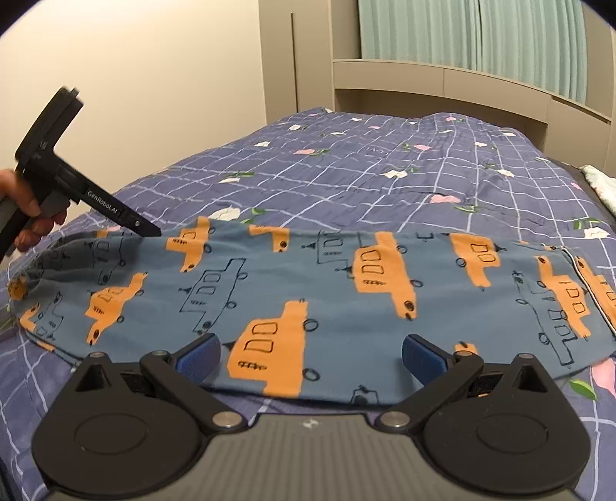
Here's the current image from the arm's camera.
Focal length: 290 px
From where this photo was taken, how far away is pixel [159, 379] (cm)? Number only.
6.6
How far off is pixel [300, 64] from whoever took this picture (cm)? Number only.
155.0
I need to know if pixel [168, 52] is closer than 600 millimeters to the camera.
Nope
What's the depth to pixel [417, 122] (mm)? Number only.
981
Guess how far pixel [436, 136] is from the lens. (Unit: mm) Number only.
734
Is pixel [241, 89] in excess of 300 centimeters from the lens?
Nope
